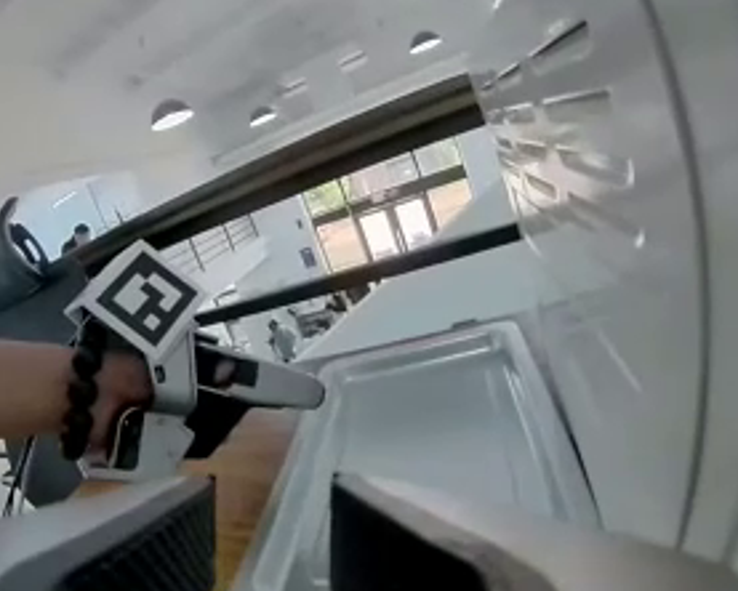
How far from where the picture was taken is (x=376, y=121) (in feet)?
1.765

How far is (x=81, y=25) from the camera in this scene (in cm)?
302.5

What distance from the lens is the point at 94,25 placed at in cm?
314.1

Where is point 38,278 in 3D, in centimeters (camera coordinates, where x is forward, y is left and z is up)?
(51.4, 53.5, 2.4)

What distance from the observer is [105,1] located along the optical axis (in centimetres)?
292.5

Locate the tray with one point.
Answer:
(422, 429)

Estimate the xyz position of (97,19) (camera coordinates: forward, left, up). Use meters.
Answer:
(3.099, 2.780, 3.025)

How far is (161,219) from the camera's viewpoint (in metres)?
0.633

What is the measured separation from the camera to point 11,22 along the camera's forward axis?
2.346 metres

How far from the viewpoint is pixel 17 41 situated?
2604 millimetres

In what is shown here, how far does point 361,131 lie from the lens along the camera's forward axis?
54.7 cm
